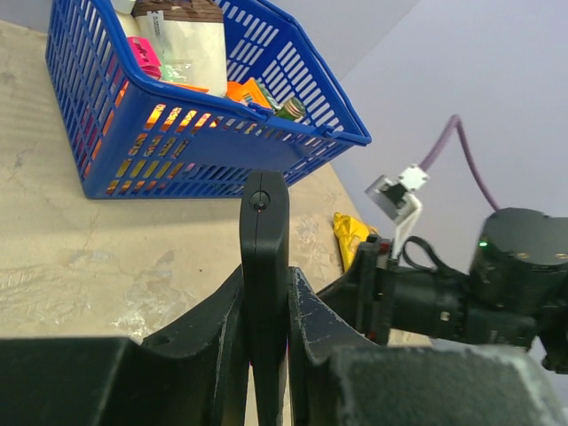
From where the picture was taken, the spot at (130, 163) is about 14 in away.
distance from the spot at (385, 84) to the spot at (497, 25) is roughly 10 in
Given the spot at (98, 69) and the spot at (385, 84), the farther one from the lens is the spot at (385, 84).
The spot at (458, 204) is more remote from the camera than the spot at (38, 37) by 11 in.
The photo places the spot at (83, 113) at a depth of 15 in.
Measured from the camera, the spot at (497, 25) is 27 in away.
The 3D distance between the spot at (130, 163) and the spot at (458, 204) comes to 26 in.
